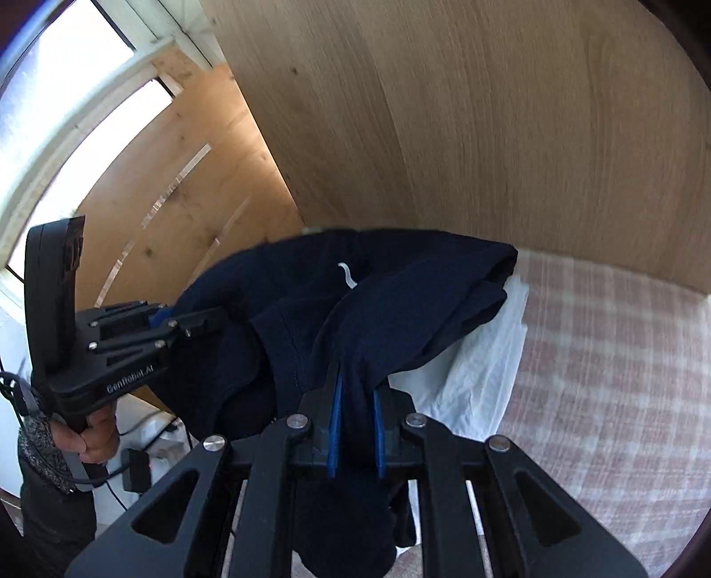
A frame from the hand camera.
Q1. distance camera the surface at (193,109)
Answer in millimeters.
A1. Around 209 millimeters.

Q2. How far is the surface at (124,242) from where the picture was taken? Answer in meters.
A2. Close to 0.195 meters.

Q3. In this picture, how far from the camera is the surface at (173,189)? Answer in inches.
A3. Maybe 8.8 inches.

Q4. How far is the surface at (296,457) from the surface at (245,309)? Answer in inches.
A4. Around 4.7 inches, point to point.

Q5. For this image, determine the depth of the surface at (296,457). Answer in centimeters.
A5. That's 6.7 centimeters.

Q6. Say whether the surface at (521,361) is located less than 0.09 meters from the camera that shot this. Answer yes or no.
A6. no

